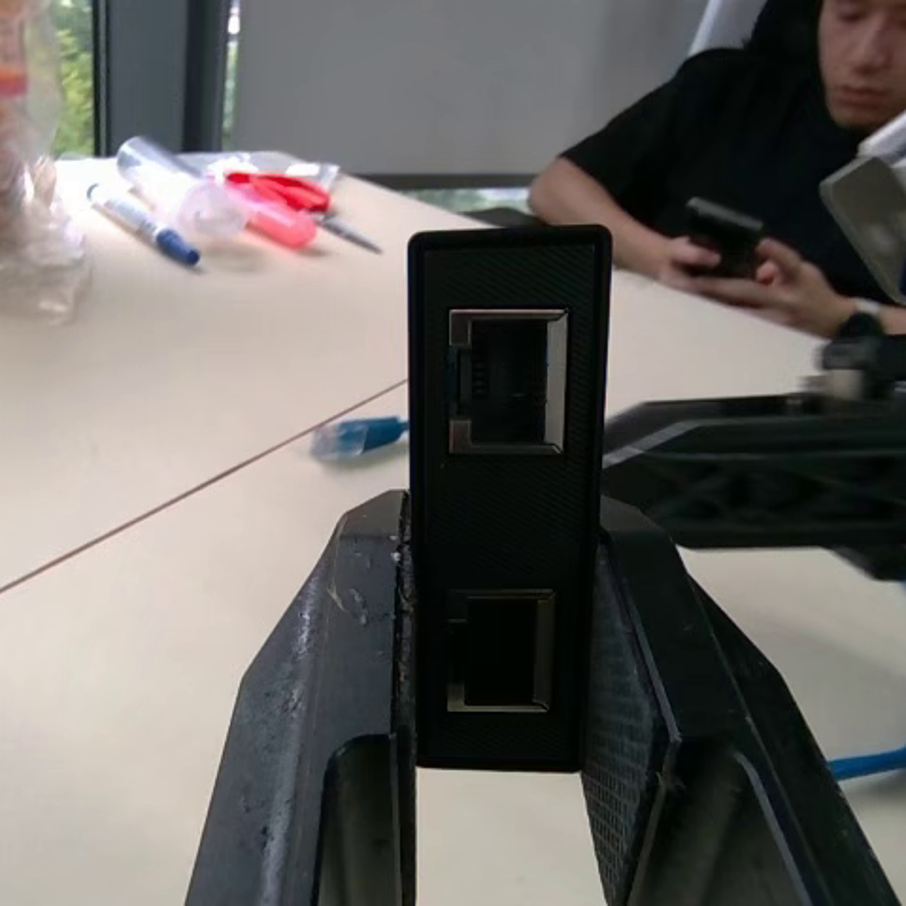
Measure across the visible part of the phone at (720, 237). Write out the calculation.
Actual span ≈ 6.8 cm
Endpoints: (688, 234), (759, 242)
Apparent span = sqrt((759 - 688)^2 + (242 - 234)^2) = 71 px
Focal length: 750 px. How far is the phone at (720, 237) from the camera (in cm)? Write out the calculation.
Distance = focal length * actual span / apparent span = 750 * 6.8 / 71 = 71.8 cm
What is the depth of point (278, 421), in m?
0.33
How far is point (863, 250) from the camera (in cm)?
18.9
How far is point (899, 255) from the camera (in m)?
0.18
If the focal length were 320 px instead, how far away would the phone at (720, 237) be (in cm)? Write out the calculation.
Distance = focal length * actual span / apparent span = 320 * 6.8 / 71 = 30.6 cm
